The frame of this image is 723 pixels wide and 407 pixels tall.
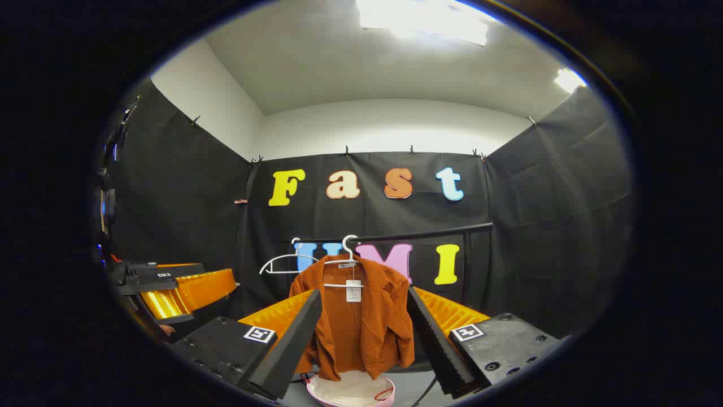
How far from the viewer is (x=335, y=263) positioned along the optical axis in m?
0.57

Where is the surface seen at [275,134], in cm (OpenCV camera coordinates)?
(-112.0, -107.4, 190.6)

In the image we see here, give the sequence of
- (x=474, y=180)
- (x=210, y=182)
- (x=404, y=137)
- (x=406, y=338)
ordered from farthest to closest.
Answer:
(x=404, y=137) → (x=474, y=180) → (x=210, y=182) → (x=406, y=338)

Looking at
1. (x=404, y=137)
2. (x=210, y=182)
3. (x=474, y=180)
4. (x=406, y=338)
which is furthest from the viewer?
(x=404, y=137)

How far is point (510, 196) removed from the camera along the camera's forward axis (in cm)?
94.2

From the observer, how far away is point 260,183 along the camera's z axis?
1245 millimetres

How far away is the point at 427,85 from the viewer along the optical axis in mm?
1742

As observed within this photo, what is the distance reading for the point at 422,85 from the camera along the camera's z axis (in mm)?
1754

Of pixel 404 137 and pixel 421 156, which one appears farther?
pixel 404 137

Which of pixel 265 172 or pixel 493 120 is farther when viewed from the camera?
pixel 493 120

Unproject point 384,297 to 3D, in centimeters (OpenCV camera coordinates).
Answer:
(6.8, 32.7, 51.7)

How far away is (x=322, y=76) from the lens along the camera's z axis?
5.197 feet

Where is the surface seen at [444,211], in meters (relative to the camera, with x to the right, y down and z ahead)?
(0.542, 0.022, 1.122)

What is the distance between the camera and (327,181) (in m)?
1.24

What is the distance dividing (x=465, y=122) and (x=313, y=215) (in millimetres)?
2254

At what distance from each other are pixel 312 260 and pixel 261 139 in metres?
1.90

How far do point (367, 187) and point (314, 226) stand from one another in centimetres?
45.8

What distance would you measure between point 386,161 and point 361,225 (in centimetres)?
57.4

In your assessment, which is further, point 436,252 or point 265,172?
point 265,172

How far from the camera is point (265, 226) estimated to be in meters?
1.14

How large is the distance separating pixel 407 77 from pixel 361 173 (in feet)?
5.75

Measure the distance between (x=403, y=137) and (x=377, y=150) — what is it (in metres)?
0.62

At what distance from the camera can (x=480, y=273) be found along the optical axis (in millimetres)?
935
